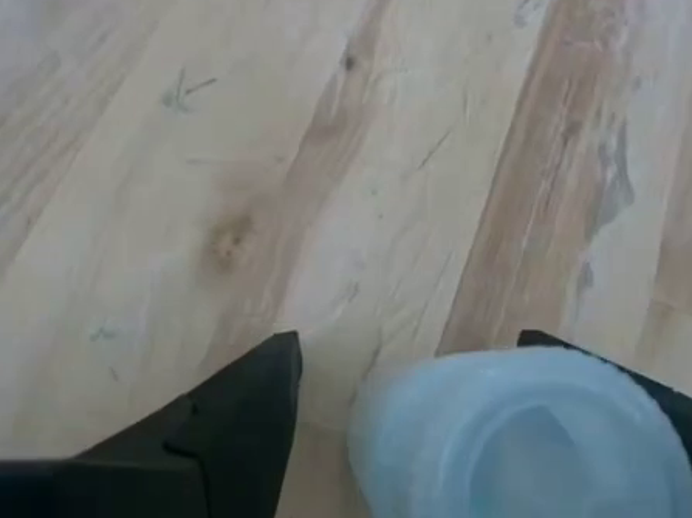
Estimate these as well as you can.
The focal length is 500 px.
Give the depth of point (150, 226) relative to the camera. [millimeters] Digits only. 108
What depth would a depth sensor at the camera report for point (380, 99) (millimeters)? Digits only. 117
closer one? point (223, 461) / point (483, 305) point (223, 461)
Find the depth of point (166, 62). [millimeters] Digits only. 115
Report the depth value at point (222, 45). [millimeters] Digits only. 117
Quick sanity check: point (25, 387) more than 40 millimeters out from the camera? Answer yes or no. Yes
